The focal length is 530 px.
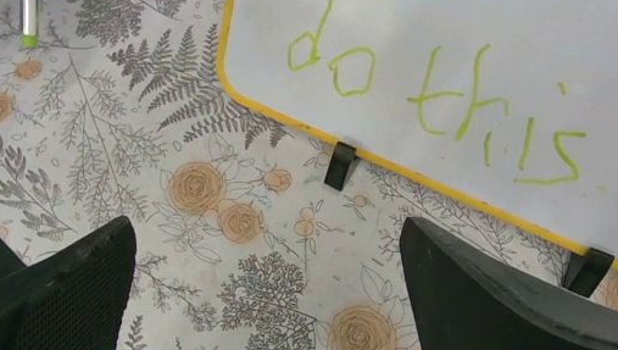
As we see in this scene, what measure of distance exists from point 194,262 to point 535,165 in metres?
0.214

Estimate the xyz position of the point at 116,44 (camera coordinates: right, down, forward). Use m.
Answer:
(-0.153, -0.104, 0.407)

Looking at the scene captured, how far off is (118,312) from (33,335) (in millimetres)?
47

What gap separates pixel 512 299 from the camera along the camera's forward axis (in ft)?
0.295

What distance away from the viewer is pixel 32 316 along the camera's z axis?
83 millimetres

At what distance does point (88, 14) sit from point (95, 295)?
370mm

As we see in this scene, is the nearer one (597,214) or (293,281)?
(597,214)

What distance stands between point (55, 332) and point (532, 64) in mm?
263

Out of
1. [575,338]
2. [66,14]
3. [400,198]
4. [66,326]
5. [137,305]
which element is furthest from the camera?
[66,14]

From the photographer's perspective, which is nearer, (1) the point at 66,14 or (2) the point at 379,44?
(2) the point at 379,44

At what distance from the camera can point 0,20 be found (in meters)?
0.417

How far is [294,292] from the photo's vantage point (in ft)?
1.098

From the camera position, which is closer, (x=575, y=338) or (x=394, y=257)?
(x=575, y=338)

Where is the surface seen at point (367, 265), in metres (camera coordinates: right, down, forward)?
(0.037, 0.057, 0.341)

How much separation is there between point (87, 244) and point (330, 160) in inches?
9.06

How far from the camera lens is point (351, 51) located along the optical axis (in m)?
0.316

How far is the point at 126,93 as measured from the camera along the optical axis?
39.0 cm

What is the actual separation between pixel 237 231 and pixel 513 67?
0.193 m

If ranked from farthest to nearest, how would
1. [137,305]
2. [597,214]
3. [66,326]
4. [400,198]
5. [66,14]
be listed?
1. [66,14]
2. [400,198]
3. [137,305]
4. [597,214]
5. [66,326]

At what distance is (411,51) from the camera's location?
0.302 meters

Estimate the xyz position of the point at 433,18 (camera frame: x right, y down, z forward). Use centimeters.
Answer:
(6.7, -8.5, 28.9)

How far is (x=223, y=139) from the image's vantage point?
0.375 meters

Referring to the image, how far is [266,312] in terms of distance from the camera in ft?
1.080
